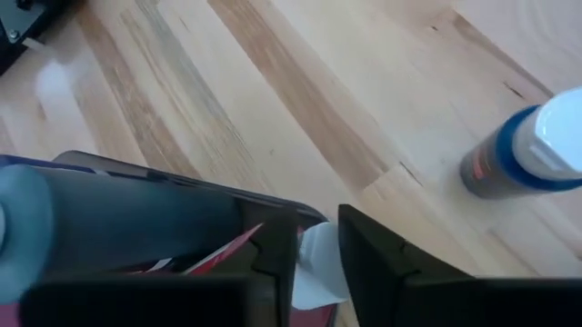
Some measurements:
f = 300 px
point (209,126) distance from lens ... 25.0 centimetres
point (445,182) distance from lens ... 18.6 centimetres
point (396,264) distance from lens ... 6.3 centimetres
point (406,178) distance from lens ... 19.4 centimetres
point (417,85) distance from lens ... 20.0 centimetres
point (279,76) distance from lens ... 23.6 centimetres
